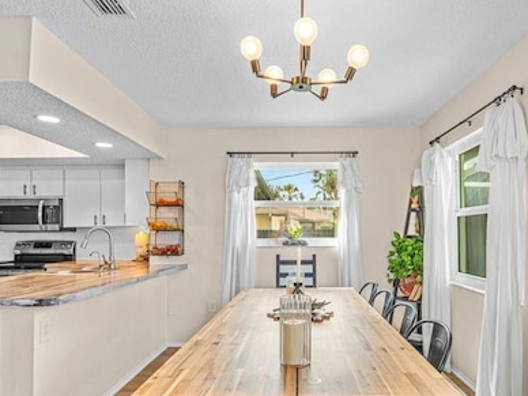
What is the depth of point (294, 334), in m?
1.717
